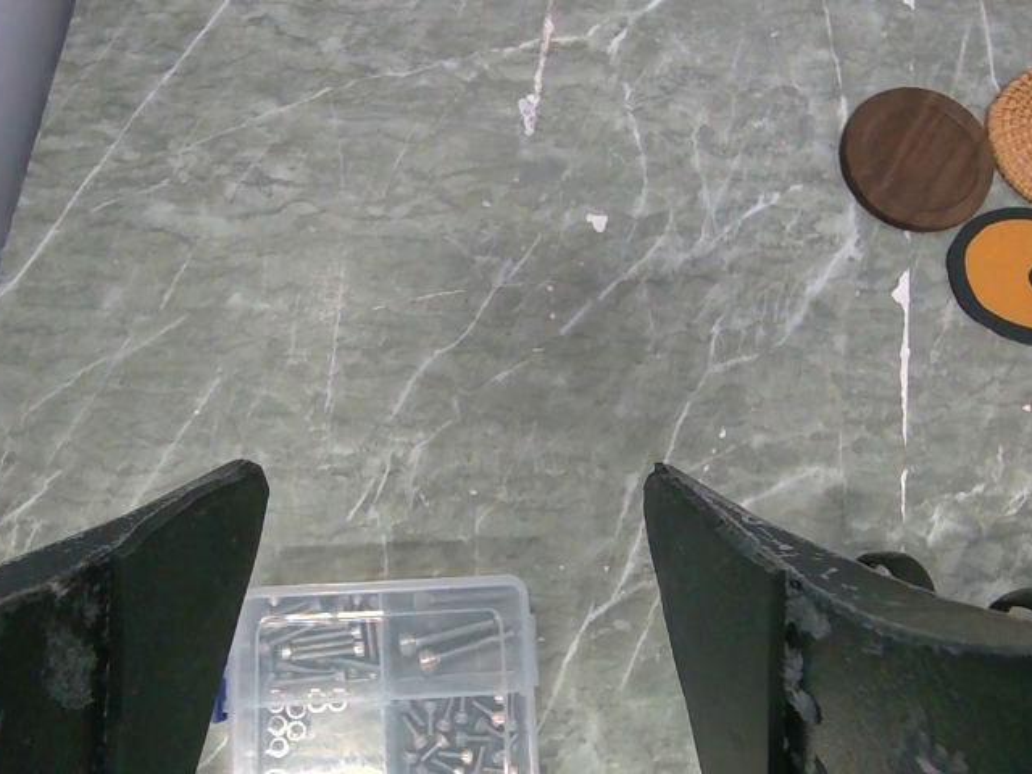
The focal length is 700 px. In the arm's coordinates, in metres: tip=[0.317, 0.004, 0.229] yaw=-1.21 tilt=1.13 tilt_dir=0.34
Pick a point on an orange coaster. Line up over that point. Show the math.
Orange coaster: pixel (1024, 262)
Going straight down, the gripper lands at: (446, 523)
Offset right in the image ~ 0.329 m
Offset up in the image ~ 0.150 m
Image right, in the arm's axes = (cos(yaw), sin(yaw)) = (cos(-1.21), sin(-1.21)) = (0.353, -0.936)
Image up, in the arm's axes = (-sin(yaw), cos(yaw)) = (0.936, 0.353)
Move = offset right * image right + offset up * image up = 0.329 * (0.353, -0.936) + 0.150 * (0.936, 0.353) = (0.257, -0.255) m
Goal = tip + move = (0.317, 0.004) + (0.257, -0.255) = (0.574, -0.251) m
Length of the move = sqrt(0.257**2 + (-0.255)**2) = 0.362 m
Lined up to begin with (within 0.02 m)? 0.362 >= 0.02, so no
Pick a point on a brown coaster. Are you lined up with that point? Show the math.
Brown coaster: pixel (915, 141)
Going straight down, the gripper lands at: (446, 523)
Offset right in the image ~ 0.271 m
Offset up in the image ~ 0.222 m
Image right, in the arm's axes = (cos(yaw), sin(yaw)) = (cos(-1.21), sin(-1.21)) = (0.353, -0.936)
Image up, in the arm's axes = (-sin(yaw), cos(yaw)) = (0.936, 0.353)
Move = offset right * image right + offset up * image up = 0.271 * (0.353, -0.936) + 0.222 * (0.936, 0.353) = (0.303, -0.175) m
Goal = tip + move = (0.317, 0.004) + (0.303, -0.175) = (0.620, -0.171) m
Length of the move = sqrt(0.303**2 + (-0.175)**2) = 0.350 m
Lined up (within 0.02 m)? 0.350 >= 0.02, so no
